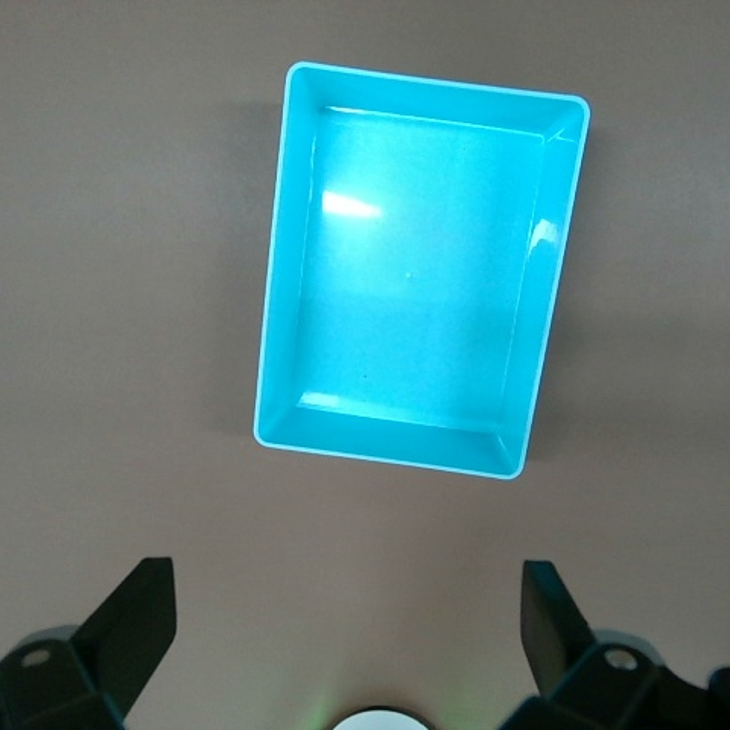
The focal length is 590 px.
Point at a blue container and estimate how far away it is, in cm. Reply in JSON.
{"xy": [426, 190], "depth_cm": 57.3}
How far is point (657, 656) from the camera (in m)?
0.669
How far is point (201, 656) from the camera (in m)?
0.689
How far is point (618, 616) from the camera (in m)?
0.661
